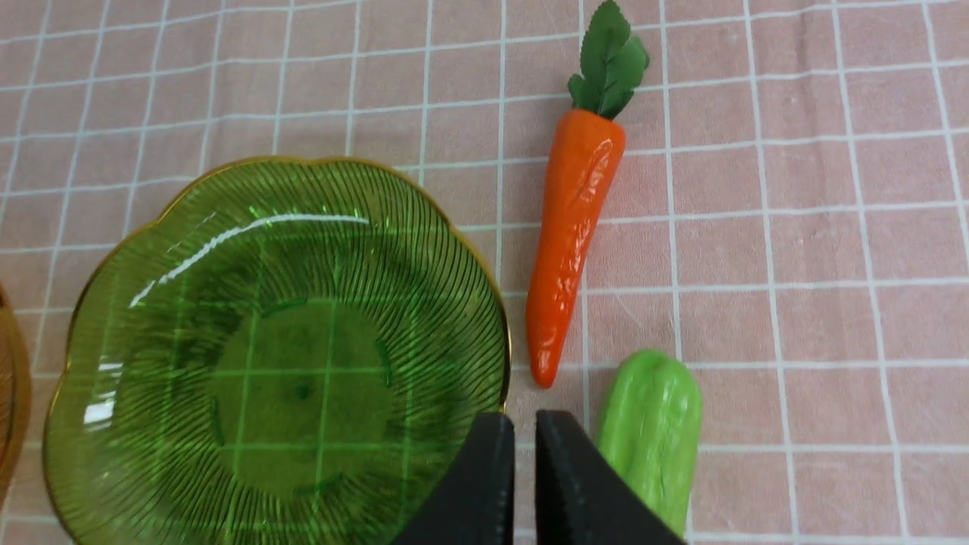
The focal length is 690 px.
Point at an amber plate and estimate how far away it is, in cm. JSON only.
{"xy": [15, 364], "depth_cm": 36.5}
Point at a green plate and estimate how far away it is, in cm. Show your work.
Pixel: (288, 345)
Edges: (68, 351), (509, 351)
Span in pixels = 509 - 68 = 441 px
Real span ~ 21.1 cm
Distance from the camera = focal length * real span / span in pixels = 690 * 21.1 / 441 = 33.0 cm
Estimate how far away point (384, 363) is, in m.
0.334
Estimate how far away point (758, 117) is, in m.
0.342
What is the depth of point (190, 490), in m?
0.321
